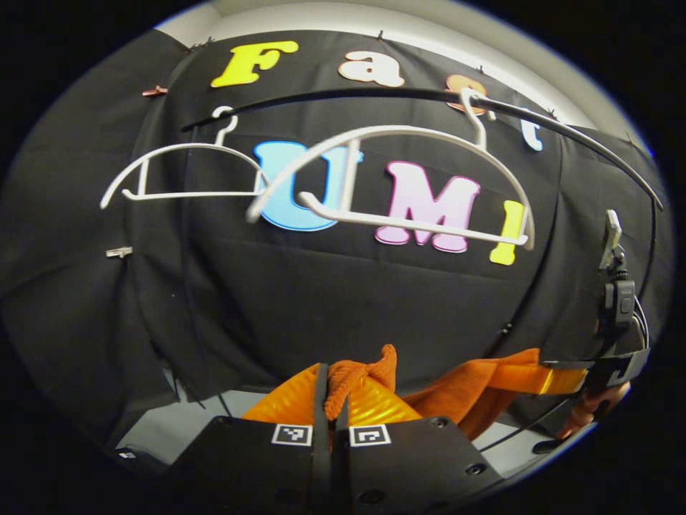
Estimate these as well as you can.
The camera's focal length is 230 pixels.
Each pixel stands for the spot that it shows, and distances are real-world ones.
<question>So how far is the spot at pixel 445,309 from the spot at pixel 292,275? No need to be exact. Tell me briefly.</question>
<answer>Estimated: 62 cm.</answer>
<question>In this picture, how far from the camera is the spot at pixel 221,295? No need to be exact. Tell me briefly.</question>
<answer>About 73 cm.</answer>
<question>Can you tell how far the spot at pixel 212,197 is from the camera? No need to be exact. Tell me briefly.</question>
<answer>Roughly 62 cm from the viewpoint.</answer>
<question>Find the distance between the spot at pixel 292,275 and the camera. No need to be exact. Tell me briefly.</question>
<answer>Depth: 73 cm.</answer>
